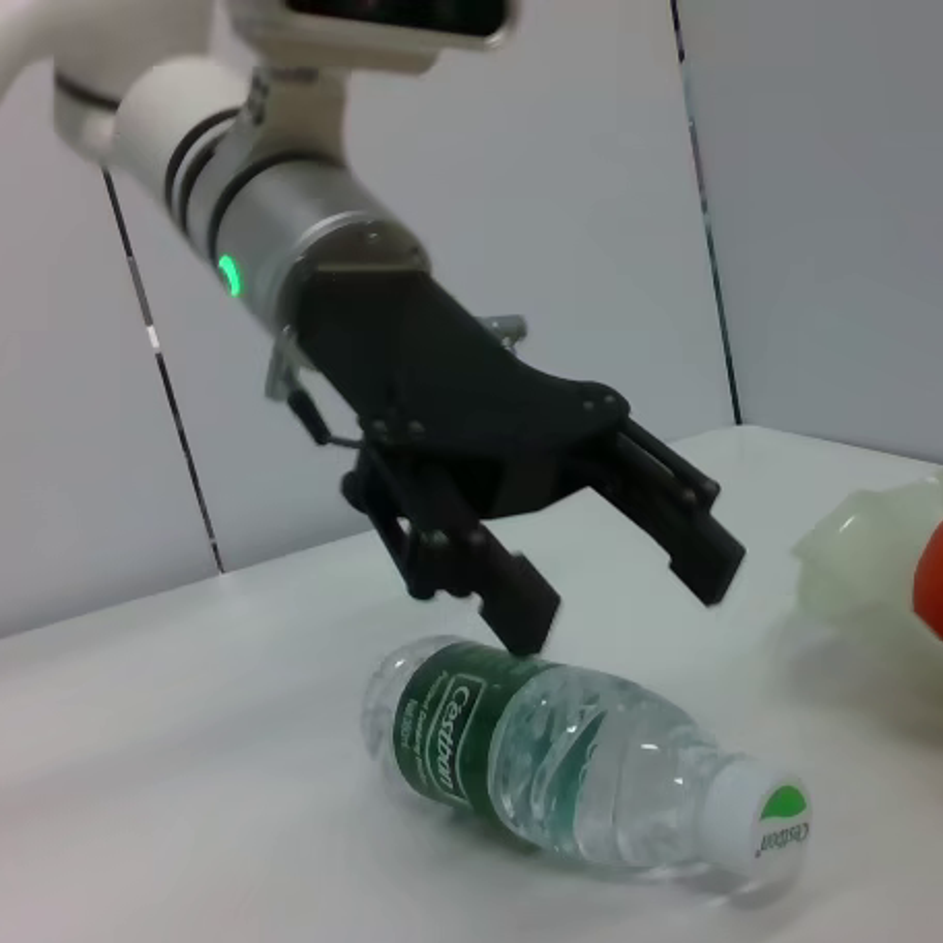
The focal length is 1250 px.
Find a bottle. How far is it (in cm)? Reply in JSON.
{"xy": [571, 753], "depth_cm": 39.2}
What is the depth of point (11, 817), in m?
0.537
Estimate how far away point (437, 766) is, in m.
0.429
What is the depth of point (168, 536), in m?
0.853
